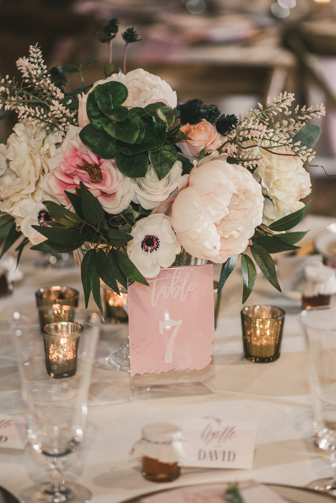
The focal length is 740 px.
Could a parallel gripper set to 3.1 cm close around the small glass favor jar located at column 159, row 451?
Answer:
No.
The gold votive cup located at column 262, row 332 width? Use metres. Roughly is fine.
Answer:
0.05
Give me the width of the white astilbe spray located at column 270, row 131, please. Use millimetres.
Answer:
92
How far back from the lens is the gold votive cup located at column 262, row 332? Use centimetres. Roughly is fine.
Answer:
102
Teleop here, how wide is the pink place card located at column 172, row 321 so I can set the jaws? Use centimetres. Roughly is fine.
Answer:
12
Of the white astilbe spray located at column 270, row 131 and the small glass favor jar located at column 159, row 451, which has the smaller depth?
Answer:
small glass favor jar
